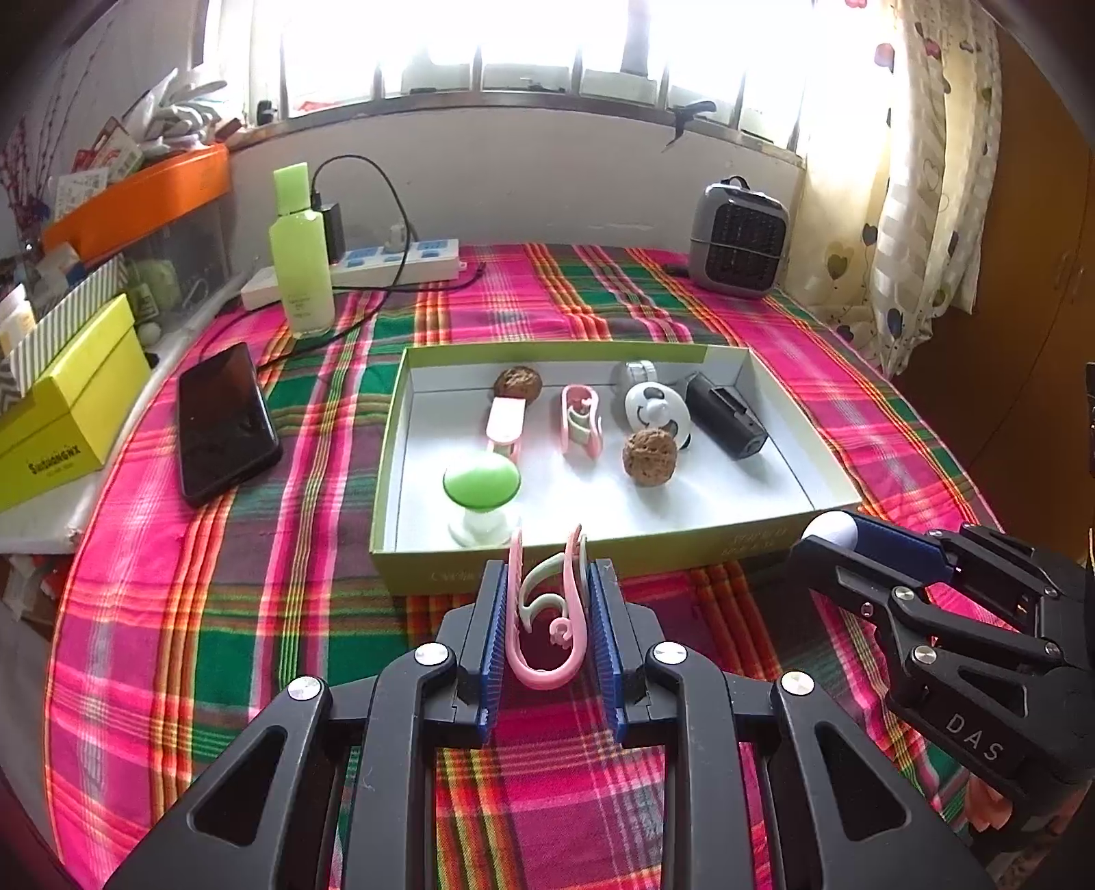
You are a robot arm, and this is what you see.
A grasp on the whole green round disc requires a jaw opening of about three centimetres.
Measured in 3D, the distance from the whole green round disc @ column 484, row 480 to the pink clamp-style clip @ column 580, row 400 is ten centimetres.
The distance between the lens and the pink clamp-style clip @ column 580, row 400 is twenty-five centimetres.
